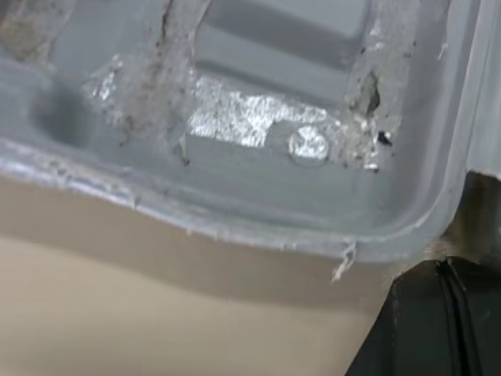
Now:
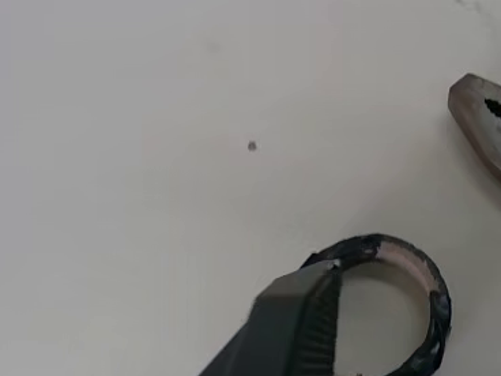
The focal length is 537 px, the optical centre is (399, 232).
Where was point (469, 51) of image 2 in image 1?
out of view
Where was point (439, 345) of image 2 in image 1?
out of view
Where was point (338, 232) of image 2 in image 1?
out of view
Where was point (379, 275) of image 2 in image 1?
out of view
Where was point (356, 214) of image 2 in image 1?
out of view
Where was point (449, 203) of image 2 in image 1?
out of view
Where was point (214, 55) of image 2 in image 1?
out of view
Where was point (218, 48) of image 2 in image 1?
out of view
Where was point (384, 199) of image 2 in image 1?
out of view
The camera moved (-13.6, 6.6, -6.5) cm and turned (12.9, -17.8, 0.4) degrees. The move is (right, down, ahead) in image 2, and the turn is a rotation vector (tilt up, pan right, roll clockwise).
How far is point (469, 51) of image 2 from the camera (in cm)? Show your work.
In image 1: out of view, so can't triangulate
Depth by eye: about 18.2 cm
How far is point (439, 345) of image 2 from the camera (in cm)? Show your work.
In image 1: out of view, so can't triangulate
Depth by eye: about 13.5 cm
